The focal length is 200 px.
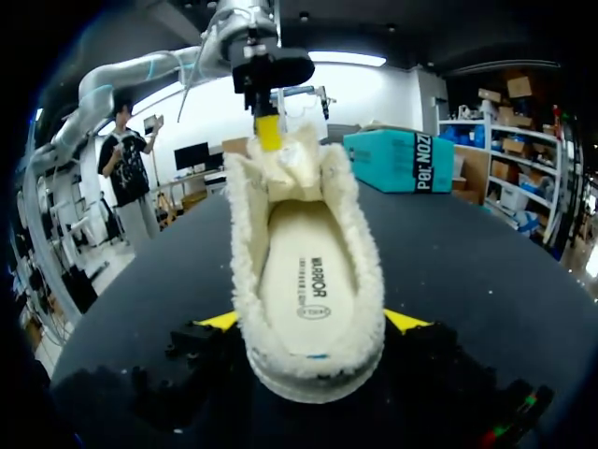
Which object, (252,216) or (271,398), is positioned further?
(252,216)

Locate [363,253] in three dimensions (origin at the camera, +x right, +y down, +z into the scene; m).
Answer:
(0.026, 0.007, 0.093)

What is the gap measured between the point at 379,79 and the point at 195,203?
150.32 inches

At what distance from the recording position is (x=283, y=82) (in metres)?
0.201

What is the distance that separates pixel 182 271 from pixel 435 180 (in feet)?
1.789

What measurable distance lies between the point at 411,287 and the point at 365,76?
3.907 m

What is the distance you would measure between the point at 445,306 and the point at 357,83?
378.0 cm

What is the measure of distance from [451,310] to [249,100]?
0.322 meters

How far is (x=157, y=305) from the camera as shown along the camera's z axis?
0.436ft

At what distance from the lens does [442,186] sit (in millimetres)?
420

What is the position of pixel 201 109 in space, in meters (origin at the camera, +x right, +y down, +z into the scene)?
(-1.841, -2.154, 2.361)

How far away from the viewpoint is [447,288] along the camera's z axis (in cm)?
13.4

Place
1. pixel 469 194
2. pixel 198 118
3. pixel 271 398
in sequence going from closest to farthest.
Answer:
pixel 271 398
pixel 469 194
pixel 198 118

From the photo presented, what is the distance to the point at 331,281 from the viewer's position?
4.48 inches

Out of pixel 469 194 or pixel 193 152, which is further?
pixel 193 152

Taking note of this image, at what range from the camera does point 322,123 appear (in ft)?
8.916

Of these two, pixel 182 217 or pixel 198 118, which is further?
pixel 198 118

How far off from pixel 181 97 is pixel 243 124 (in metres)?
1.416

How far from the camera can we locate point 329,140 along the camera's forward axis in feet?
9.089

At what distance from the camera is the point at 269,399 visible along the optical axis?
0.074 meters

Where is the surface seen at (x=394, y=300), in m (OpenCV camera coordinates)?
(0.063, 0.047, 0.133)

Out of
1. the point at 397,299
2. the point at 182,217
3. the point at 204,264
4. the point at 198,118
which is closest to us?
the point at 397,299

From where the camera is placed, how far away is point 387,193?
0.422m
